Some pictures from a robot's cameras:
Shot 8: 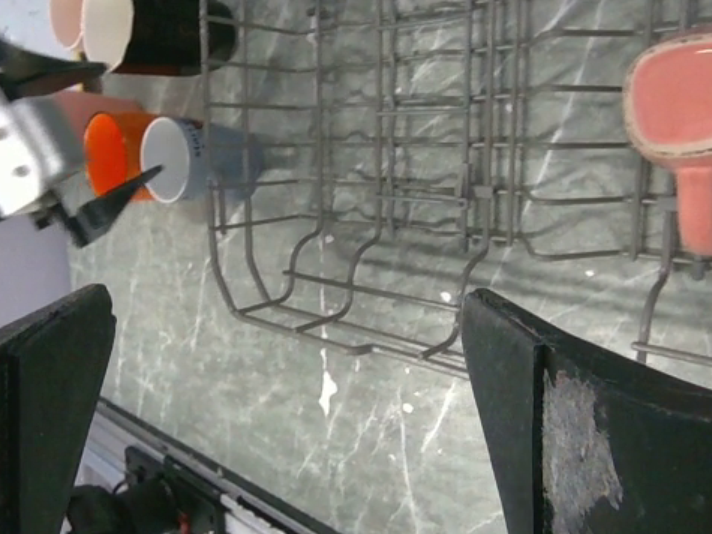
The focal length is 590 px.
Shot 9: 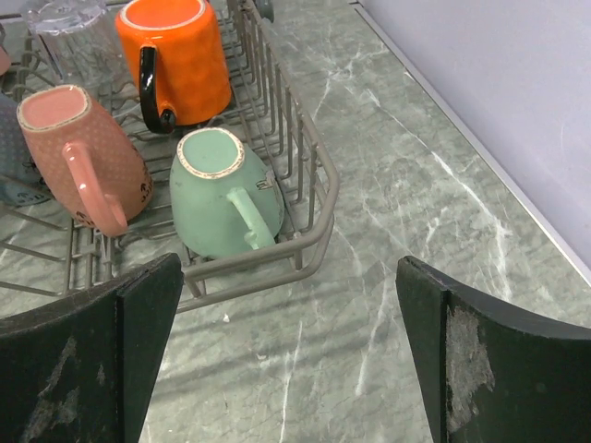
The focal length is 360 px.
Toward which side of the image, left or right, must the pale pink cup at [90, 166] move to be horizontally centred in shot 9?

right

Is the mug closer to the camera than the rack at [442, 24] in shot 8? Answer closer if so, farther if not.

closer

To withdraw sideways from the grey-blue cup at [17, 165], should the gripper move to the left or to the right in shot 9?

right

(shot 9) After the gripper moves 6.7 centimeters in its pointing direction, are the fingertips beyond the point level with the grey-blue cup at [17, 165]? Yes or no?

no

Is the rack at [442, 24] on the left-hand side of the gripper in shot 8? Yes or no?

no

